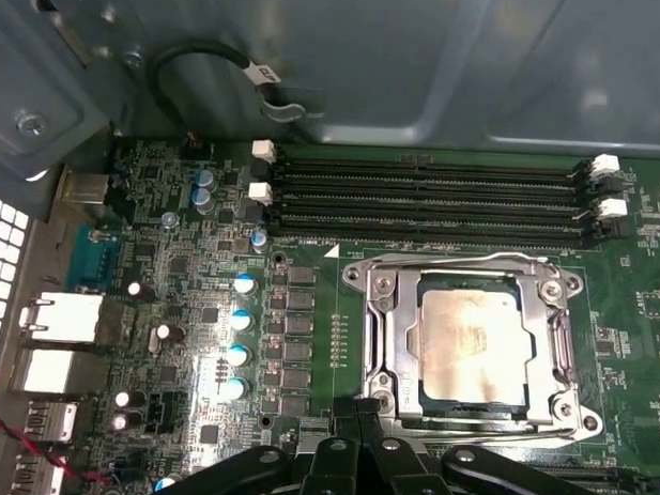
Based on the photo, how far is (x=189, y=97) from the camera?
17.3 cm

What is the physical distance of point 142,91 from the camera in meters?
0.165

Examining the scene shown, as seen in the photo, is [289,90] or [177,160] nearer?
[289,90]

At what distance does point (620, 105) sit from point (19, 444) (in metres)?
0.257

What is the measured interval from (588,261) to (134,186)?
0.205m

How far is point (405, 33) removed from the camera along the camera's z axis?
0.465 ft

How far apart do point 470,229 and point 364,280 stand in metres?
0.052

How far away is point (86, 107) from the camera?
138mm

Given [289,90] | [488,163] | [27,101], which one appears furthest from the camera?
[488,163]

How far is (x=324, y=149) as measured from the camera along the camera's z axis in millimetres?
199

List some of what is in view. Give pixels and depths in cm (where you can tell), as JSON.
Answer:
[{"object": "cpu cover", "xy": [392, 335], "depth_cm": 16.8}, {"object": "thin wire lever", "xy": [473, 259]}]

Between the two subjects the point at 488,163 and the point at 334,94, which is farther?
the point at 488,163

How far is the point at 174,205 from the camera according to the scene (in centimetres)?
19.0

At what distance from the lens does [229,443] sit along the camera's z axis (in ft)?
0.525

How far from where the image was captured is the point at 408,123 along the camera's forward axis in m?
0.190

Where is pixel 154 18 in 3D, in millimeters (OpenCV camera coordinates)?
(-57, -74, 137)

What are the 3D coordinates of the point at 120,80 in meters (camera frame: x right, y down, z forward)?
(-0.075, -0.060, 0.151)

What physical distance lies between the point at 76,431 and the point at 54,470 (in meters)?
0.013
